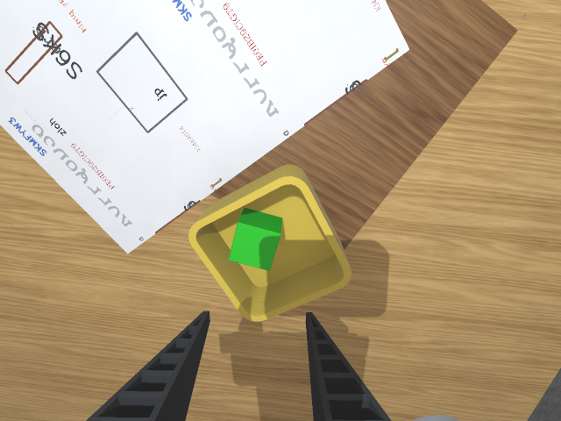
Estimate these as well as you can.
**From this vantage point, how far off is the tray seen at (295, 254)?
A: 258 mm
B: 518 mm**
A

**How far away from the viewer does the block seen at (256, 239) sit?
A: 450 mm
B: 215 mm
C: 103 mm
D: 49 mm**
B

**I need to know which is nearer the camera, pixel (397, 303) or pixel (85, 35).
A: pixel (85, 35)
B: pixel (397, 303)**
A

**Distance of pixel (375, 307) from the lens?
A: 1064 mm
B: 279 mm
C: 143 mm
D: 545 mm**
B

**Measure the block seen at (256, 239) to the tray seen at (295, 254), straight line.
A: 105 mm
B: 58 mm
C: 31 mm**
B

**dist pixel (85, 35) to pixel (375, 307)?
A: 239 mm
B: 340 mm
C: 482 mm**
B

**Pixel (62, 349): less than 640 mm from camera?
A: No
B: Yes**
B

